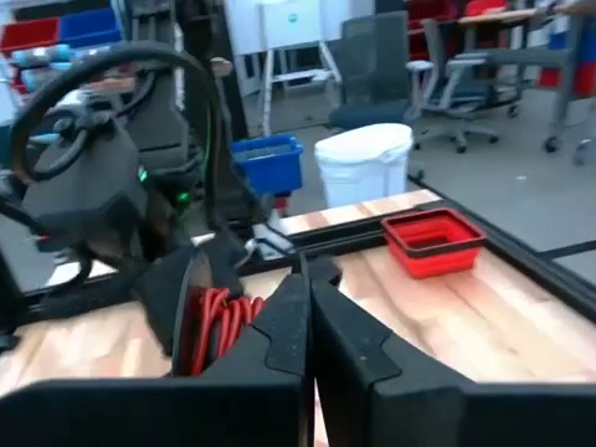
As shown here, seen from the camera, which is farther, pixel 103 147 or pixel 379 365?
pixel 103 147

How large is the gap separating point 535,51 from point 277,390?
3.830 m

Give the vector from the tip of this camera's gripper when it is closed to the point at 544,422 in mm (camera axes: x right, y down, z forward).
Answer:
(19, -2, -73)

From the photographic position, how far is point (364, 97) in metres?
2.948

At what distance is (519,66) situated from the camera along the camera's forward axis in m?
3.548

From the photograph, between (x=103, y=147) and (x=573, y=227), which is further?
(x=573, y=227)

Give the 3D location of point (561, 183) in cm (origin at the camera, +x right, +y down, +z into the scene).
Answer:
(164.8, -25.4, 262.4)

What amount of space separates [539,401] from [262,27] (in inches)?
198.56

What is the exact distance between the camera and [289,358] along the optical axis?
6.3 cm

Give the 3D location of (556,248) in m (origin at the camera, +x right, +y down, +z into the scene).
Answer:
(1.228, 0.121, 1.990)

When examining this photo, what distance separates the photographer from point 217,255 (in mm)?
207

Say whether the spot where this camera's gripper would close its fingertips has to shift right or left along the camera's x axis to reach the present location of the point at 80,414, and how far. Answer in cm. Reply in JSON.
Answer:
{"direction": "left", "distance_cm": 2.1}

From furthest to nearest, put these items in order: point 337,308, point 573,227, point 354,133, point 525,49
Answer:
point 525,49 → point 573,227 → point 354,133 → point 337,308

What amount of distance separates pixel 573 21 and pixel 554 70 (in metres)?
0.401

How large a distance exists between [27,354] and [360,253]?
1.671 ft

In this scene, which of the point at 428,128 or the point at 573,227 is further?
the point at 428,128

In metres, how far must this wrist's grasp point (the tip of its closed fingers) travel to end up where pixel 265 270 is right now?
0.540

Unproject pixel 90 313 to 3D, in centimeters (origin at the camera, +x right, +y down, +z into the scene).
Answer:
(-32.2, 13.9, 59.6)

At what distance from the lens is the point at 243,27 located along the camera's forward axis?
448.5 cm

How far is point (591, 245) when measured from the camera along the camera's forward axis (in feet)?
6.489

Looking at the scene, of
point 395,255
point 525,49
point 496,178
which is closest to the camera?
point 395,255

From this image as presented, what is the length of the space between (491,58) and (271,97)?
250.9 cm

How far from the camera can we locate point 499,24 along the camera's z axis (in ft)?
11.759

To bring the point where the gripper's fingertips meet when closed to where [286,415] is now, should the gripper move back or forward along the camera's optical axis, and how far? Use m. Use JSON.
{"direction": "back", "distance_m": 0.076}

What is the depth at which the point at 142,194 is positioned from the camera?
0.223m

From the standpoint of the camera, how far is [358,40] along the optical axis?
2831mm

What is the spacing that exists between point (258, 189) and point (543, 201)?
5.487 feet
